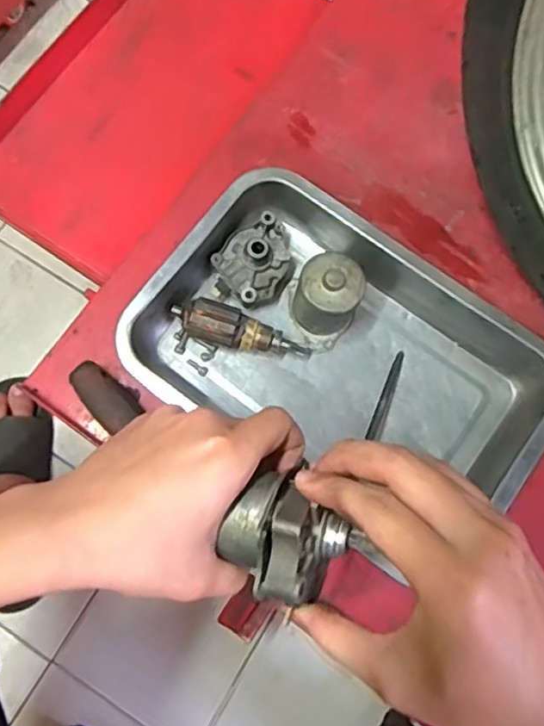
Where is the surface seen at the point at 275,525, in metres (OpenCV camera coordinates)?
(0.001, 0.075, 0.298)

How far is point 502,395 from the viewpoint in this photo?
523 mm

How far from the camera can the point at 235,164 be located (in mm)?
553

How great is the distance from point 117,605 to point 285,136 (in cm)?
58.2

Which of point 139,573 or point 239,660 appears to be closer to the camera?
point 139,573

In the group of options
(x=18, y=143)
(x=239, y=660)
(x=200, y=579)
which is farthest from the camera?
(x=239, y=660)

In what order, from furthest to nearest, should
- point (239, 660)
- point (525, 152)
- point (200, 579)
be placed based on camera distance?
point (239, 660), point (525, 152), point (200, 579)

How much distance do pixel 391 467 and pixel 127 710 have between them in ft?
2.08

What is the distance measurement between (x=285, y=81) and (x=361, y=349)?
0.26 metres

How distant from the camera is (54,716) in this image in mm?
750

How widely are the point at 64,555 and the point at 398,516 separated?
14.6cm

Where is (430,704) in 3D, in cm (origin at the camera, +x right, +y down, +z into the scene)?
(6.5, 14.1, 27.5)

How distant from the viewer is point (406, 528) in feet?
0.89

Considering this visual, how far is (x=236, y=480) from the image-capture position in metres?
0.31

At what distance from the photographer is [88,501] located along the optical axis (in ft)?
0.94

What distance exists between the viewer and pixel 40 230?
1.818ft

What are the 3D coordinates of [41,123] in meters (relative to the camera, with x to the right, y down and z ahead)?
(-0.211, -0.219, 0.558)

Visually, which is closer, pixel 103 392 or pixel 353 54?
pixel 103 392

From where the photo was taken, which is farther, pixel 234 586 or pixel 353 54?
pixel 353 54

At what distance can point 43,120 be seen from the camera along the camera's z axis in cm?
55.9

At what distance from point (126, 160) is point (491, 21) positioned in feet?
1.03

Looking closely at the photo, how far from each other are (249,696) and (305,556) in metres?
0.55

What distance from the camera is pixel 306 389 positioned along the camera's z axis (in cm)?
51.9
